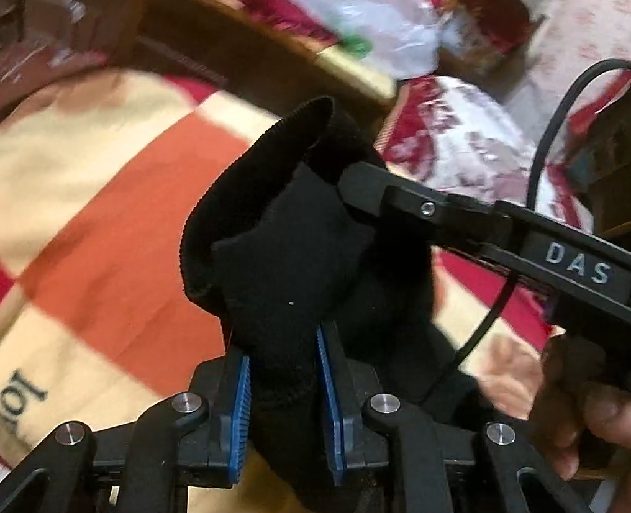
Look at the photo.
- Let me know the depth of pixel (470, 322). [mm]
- Approx. 389 millimeters.
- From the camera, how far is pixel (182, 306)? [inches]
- Approx. 9.5 inches.
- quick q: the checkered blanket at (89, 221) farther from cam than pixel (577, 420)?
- Yes.
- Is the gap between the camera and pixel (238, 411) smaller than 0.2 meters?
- Yes.
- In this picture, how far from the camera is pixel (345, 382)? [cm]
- Approx. 9.0 centimeters.
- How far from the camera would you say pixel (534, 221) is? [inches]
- Approx. 3.7 inches.
